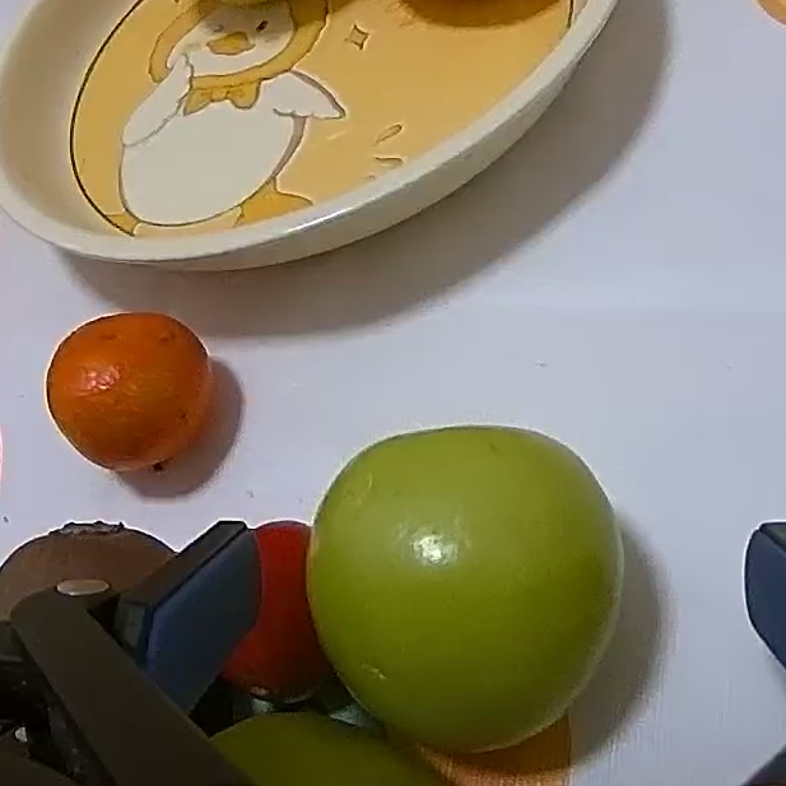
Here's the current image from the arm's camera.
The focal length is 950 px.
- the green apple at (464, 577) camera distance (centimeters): 13.9
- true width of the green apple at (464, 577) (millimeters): 51
